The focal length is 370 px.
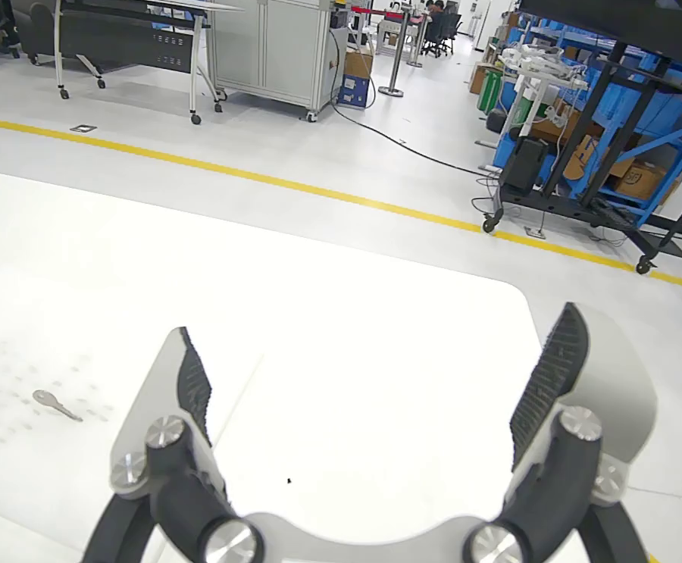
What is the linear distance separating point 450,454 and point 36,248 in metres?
0.514

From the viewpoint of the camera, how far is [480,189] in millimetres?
2585

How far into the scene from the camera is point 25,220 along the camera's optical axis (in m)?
0.453

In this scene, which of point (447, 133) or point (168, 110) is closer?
point (168, 110)

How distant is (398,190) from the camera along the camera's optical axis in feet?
7.758

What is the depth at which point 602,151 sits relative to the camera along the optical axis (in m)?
2.304

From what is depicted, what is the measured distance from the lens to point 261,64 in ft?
9.843

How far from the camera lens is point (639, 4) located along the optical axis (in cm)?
152.3

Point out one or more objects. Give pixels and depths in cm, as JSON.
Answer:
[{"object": "small silver key", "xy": [57, 404], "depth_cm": 28.3}]

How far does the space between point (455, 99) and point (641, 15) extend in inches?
125.96

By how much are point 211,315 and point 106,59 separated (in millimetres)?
3517

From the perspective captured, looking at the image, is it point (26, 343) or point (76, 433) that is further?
point (26, 343)

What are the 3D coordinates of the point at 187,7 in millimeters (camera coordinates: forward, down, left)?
(2406, -1826, 1016)

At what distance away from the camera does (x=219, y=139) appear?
2588 millimetres

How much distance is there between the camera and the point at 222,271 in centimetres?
43.5

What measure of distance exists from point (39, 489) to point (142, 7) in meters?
3.415

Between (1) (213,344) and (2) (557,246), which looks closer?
(1) (213,344)

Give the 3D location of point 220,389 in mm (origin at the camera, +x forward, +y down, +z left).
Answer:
(317, 96, 107)
